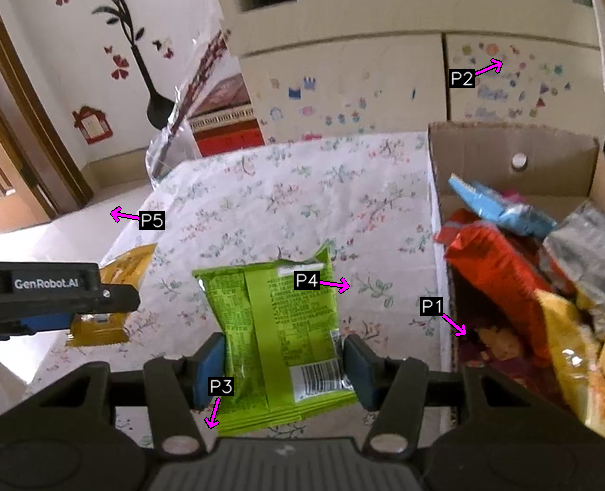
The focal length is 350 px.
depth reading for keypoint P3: 218 millimeters
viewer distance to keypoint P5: 1097 millimeters
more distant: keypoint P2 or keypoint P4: keypoint P2
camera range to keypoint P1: 198 millimeters
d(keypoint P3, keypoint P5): 1086 millimeters
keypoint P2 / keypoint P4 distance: 347 millimeters
